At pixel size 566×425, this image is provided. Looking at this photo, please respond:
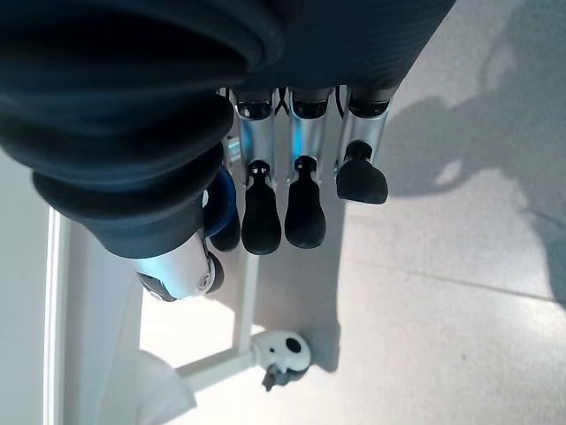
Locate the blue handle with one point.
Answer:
(223, 199)

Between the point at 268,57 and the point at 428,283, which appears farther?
the point at 428,283

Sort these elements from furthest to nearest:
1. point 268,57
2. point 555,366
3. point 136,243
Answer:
1. point 555,366
2. point 136,243
3. point 268,57

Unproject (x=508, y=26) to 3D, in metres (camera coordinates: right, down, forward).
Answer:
(0.380, -0.318, 0.433)

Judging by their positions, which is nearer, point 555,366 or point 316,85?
point 316,85

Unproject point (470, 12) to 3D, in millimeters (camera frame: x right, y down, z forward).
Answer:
(343, -363, 467)

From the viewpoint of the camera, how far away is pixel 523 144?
1.365ft

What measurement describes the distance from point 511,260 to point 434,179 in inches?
6.71

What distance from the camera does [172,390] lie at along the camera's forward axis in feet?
1.371

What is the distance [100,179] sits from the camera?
62 mm

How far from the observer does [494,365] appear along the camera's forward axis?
0.437 m

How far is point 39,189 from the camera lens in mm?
68

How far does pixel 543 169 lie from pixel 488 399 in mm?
365

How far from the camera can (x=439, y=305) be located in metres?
0.490

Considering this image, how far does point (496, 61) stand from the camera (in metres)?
0.442

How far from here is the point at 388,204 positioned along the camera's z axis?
55.0cm

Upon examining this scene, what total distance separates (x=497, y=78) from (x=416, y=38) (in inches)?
20.41

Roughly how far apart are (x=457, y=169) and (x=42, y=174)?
555 mm
